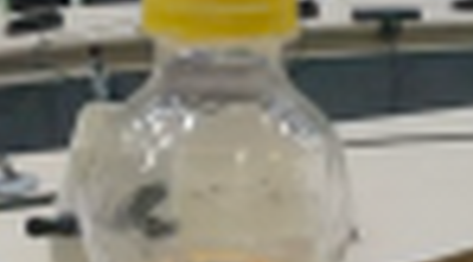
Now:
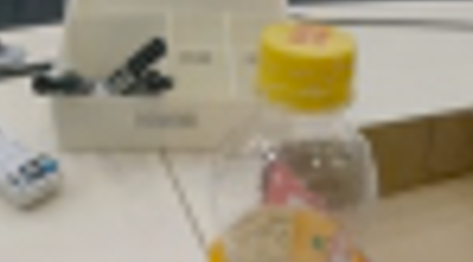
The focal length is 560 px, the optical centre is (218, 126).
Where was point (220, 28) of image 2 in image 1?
[233, 161]
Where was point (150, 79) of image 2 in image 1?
[150, 223]
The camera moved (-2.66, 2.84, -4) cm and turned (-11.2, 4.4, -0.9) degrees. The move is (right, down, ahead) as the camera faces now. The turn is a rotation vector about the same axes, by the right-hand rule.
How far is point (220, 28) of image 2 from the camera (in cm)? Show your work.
Match in image 1: (233, 161)
Lens distortion: small
Without the rotation = (233, 161) rotated by (11.2, -4.4, 0.9) degrees = (190, 51)
Shift in x = 190 − 220 = -30 px
Pixels from centre = 190 − 218 = -28 px
Depth = (focal length × move right − pixels from centre × move ahead) / shift = (560 × (-2.66) − (-28) × (-4)) / (-30) = (-1489.6 − 112) / (-30) = -1601.6 / (-30) = 53.4 cm
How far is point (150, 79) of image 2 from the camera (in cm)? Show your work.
Match in image 1: (150, 223)
Lens distortion: small
Without the rotation = (150, 223) rotated by (11.2, -4.4, 0.9) degrees = (106, 112)
Shift in x = 106 − 150 = -44 px
Pixels from centre = 106 − 218 = -112 px
Depth = (focal length × move right − pixels from centre × move ahead) / shift = (560 × (-2.66) − (-112) × (-4)) / (-44) = (-1489.6 − 448) / (-44) = -1937.6 / (-44) = 44.0 cm
